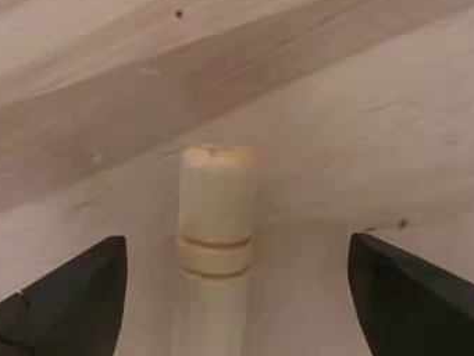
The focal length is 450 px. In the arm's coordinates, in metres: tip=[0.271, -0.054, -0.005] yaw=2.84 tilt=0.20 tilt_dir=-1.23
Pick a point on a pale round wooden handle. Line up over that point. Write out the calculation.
Pale round wooden handle: pixel (213, 277)
Spot straight below the gripper: (241, 252)
Offset right in the picture ≈ -0.006 m
Offset up in the picture ≈ -0.003 m
Picture right, in the arm's axes = (cos(yaw), sin(yaw)) = (cos(2.84), sin(2.84)) = (-0.955, 0.297)
Picture up, in the arm's axes = (-sin(yaw), cos(yaw)) = (-0.297, -0.955)
Move = offset right · picture right + offset up · picture up = -0.006 · (-0.955, 0.297) + (-0.003) · (-0.297, -0.955) = (0.007, 0.001) m
Target = tip + move = (0.271, -0.054) + (0.007, 0.001) = (0.278, -0.053) m
Length of the move = √(0.007² + 0.001²) = 0.007 m
Lined up already (within 0.02 m)? 0.007 < 0.02, so yes
